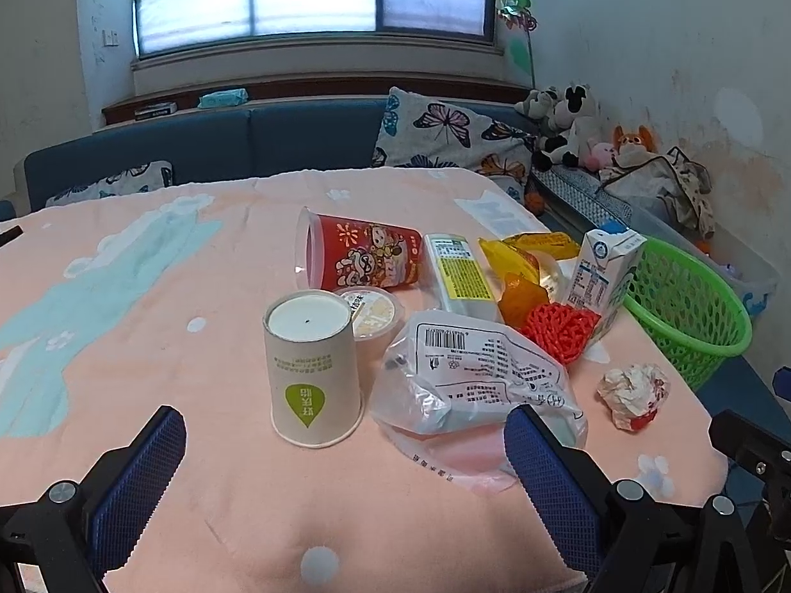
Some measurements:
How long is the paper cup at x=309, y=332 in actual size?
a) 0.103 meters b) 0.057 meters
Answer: a) 0.103 meters
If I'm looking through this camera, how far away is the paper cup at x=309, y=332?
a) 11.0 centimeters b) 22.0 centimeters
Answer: b) 22.0 centimeters
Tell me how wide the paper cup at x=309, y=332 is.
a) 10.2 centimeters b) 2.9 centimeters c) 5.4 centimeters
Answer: c) 5.4 centimeters
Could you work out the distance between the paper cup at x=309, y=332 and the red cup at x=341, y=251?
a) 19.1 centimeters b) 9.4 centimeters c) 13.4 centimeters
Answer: c) 13.4 centimeters
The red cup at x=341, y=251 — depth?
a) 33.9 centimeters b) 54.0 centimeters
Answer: a) 33.9 centimeters
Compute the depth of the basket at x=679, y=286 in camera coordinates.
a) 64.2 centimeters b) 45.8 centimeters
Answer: b) 45.8 centimeters
